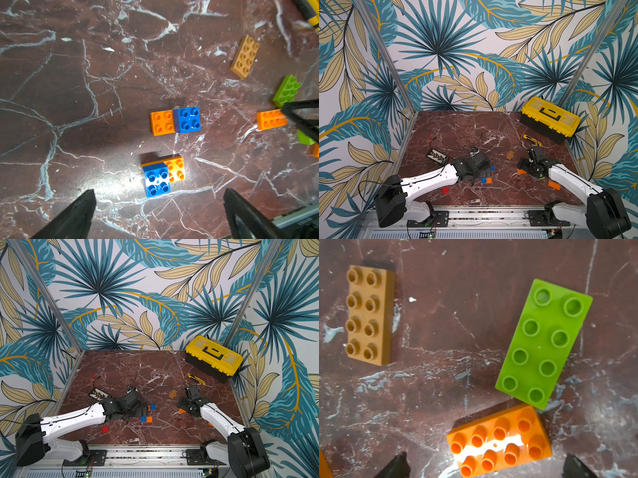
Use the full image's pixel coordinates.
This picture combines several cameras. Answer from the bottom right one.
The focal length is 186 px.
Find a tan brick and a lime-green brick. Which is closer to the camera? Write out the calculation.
Tan brick: at (369, 314), depth ≈ 13.3 cm
Lime-green brick: at (544, 343), depth ≈ 10.3 cm
Compare the depths: 10.3 < 13.3
Answer: lime-green brick
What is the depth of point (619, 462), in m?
0.11
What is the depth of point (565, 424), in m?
0.12
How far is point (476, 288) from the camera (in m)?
0.12
